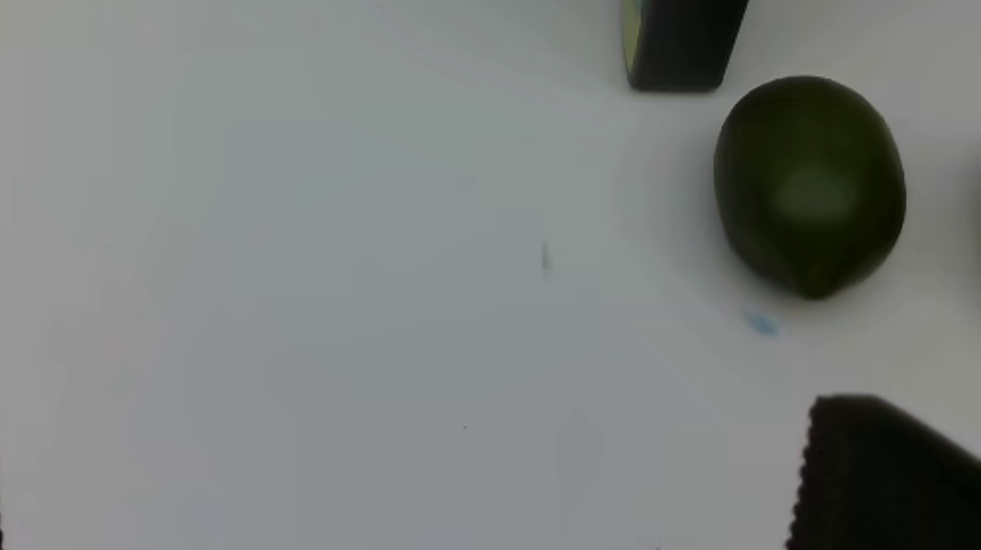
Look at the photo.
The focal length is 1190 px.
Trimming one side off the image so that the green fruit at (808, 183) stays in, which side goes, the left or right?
Left.
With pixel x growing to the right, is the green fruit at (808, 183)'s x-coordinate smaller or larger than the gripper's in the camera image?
Larger.
